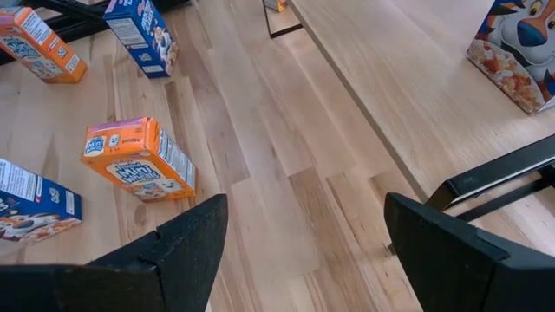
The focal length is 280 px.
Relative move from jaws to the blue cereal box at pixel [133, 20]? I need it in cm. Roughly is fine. Left by 22 centimetres; up by 10 centimetres; forward by 34 centimetres
